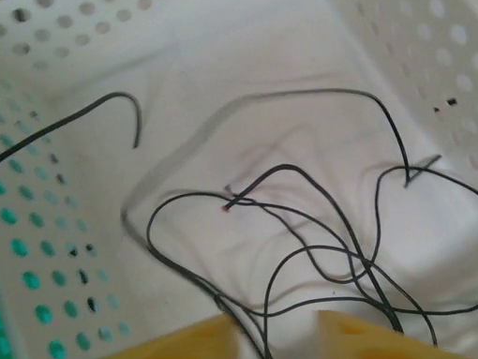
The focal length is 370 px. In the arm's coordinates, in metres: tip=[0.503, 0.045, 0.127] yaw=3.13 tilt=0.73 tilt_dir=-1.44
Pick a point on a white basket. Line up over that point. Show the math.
White basket: at (191, 38)
Where the gripper would land: (303, 310)
Gap right in the picture ≈ -0.064 m
Gap up in the picture ≈ 0.166 m
Picture right, in the arm's axes = (cos(yaw), sin(yaw)) = (cos(3.13), sin(3.13)) = (-1.000, 0.012)
Picture up, in the arm's axes = (-sin(yaw), cos(yaw)) = (-0.012, -1.000)
Move = gap right * picture right + gap up * picture up = -0.064 * (-1.000, 0.012) + 0.166 * (-0.012, -1.000) = (0.062, -0.167) m
Goal = tip + move = (0.503, 0.045) + (0.062, -0.167) = (0.565, -0.122) m
Distance to move = sqrt(0.062^2 + (-0.167)^2) = 0.178 m
Lined up already (within 0.02 m)? 0.178 >= 0.02, so no
